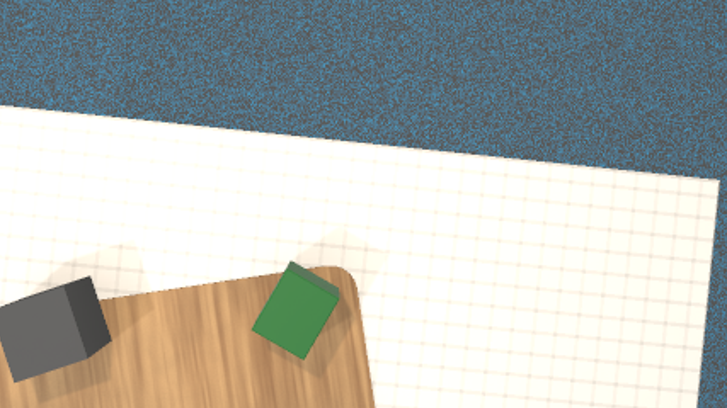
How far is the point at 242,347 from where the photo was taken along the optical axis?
405mm

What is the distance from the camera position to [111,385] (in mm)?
402

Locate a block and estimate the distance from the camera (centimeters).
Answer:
(297,310), 36.8 centimeters

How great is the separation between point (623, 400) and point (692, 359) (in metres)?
0.049

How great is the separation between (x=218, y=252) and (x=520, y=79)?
0.857m

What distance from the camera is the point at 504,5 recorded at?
114.0 centimetres

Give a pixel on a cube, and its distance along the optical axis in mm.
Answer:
[51,328], 358 mm

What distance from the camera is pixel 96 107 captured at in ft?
3.638

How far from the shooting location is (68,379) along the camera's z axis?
400 millimetres

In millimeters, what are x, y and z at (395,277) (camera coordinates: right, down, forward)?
(19, 45, 410)

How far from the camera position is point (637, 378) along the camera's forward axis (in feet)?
1.381

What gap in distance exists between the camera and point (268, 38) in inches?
44.11

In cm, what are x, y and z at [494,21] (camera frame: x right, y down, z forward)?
(22.2, -31.1, 114.0)

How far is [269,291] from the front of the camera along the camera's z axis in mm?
405
